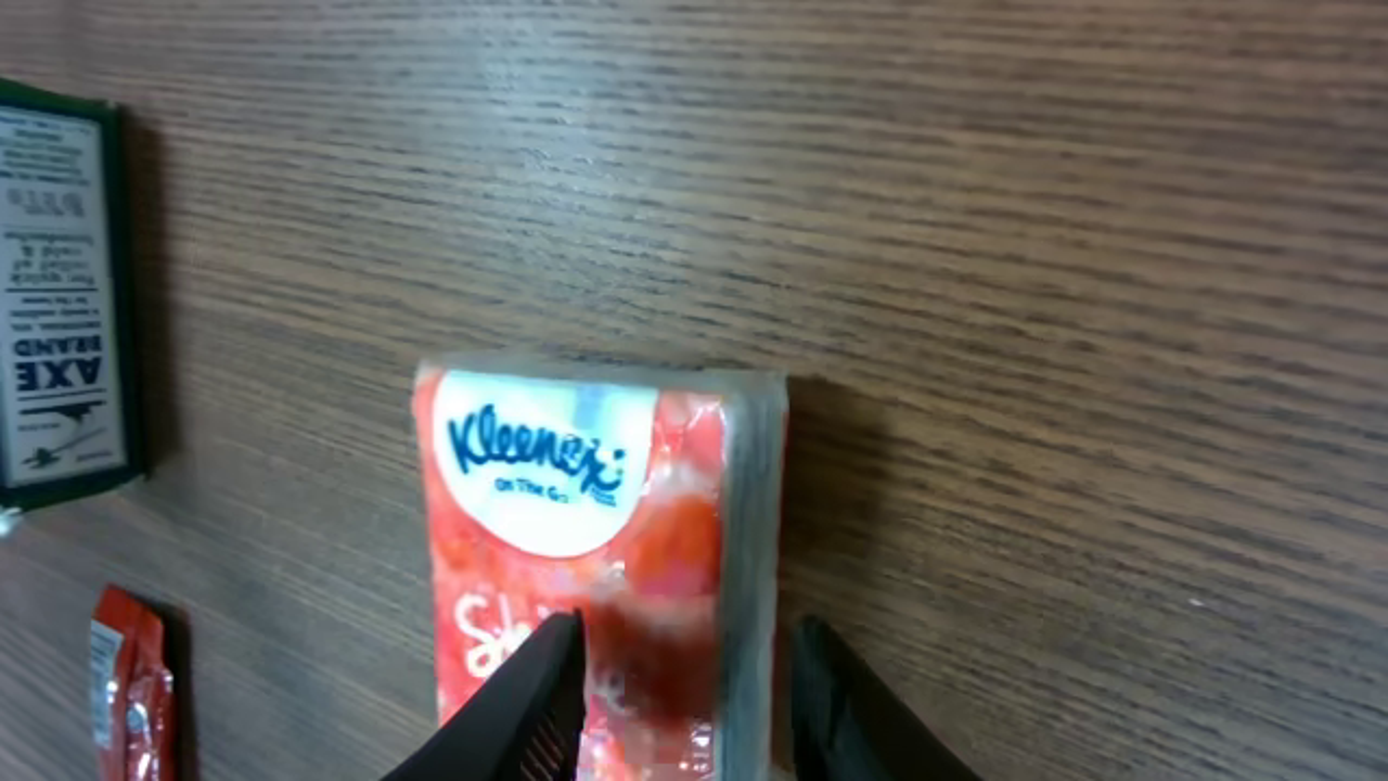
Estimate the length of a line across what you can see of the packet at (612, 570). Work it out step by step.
True size ≈ 5.1 cm
Edges: (432, 561), (772, 578)
Size in the image = sqrt((772 - 432)^2 + (578 - 561)^2) = 340 px
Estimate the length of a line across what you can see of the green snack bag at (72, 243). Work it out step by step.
True size ≈ 9.3 cm
Edges: (72, 98), (72, 497)
Size in the image = 497 - 98 = 399 px
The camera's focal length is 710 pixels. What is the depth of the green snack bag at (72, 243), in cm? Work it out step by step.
Distance = focal length * true size / size in the image = 710 * 9.3 / 399 = 16.5 cm
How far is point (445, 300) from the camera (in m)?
0.14
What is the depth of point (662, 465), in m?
0.09
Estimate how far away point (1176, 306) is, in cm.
9.0
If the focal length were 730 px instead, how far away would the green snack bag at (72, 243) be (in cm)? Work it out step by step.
Distance = focal length * true size / size in the image = 730 * 9.3 / 399 = 17.0 cm
